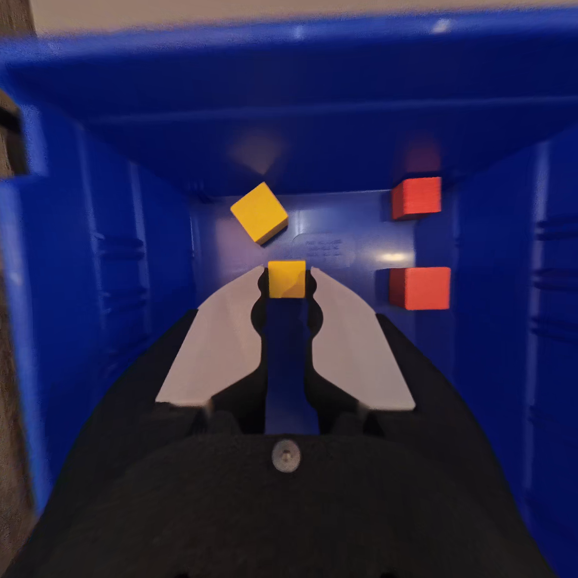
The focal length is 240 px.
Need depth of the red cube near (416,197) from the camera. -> About 0.145 m
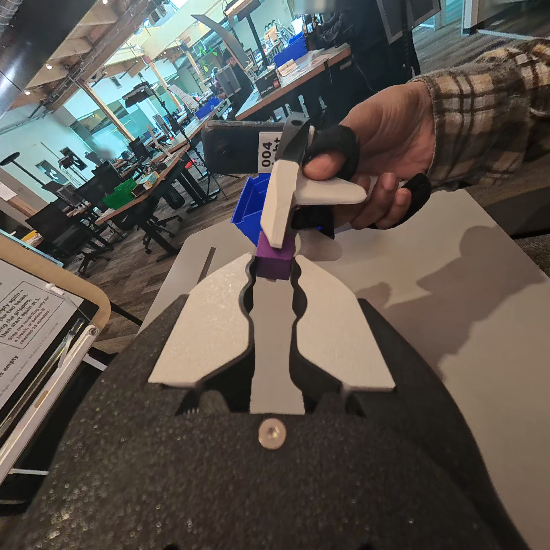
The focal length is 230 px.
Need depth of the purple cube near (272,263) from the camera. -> About 0.128 m
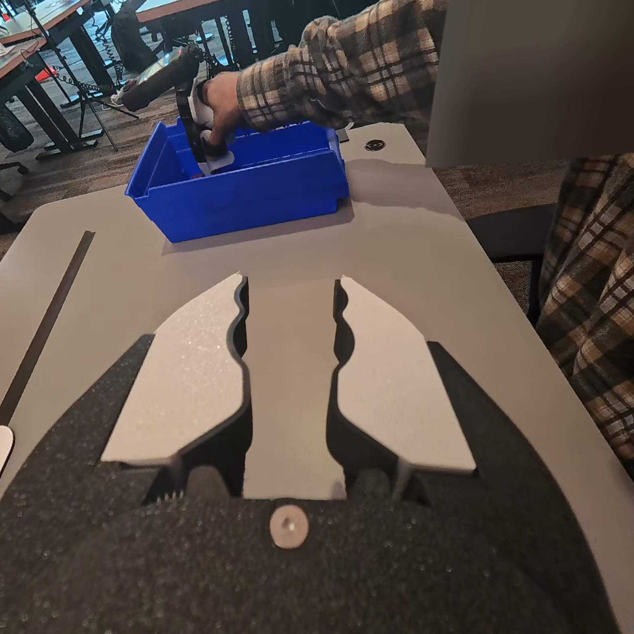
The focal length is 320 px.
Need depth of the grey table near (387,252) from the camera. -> About 0.417 m
